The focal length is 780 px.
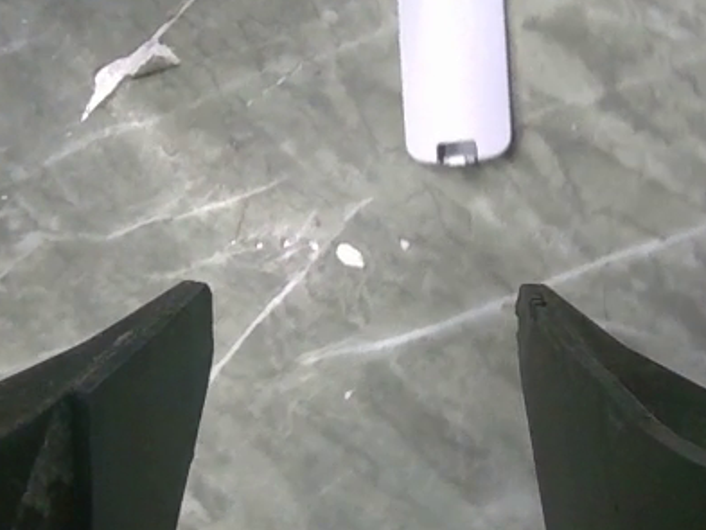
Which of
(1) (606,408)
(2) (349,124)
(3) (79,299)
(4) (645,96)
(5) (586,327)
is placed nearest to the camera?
(1) (606,408)

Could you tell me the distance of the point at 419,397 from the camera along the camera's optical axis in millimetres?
212

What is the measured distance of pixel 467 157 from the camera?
196 mm

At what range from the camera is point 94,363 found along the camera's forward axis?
104 millimetres

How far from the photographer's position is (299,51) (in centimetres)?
21.1

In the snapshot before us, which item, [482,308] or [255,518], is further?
[255,518]

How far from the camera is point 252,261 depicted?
8.69 inches

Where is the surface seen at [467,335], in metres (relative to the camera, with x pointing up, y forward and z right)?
(-0.018, 0.207, 0.031)

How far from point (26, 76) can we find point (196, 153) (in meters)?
0.060

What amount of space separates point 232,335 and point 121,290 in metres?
0.037

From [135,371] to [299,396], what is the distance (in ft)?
0.385

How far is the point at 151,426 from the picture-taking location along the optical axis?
11.5cm

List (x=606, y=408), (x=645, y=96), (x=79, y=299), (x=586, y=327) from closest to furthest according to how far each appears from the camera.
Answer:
(x=606, y=408) → (x=586, y=327) → (x=645, y=96) → (x=79, y=299)

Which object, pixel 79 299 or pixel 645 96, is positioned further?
pixel 79 299

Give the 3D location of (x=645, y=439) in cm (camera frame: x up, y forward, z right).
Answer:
(-1.7, 7.5, 2.8)

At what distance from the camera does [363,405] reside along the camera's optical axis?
0.216 metres

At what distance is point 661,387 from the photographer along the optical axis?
92 millimetres

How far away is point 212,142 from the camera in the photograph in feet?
0.723

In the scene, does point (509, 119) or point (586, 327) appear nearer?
point (586, 327)

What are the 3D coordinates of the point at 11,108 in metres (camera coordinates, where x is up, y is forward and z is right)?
(0.047, 0.236, -0.103)

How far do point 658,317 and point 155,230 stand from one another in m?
0.140

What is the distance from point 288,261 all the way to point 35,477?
14.1 cm
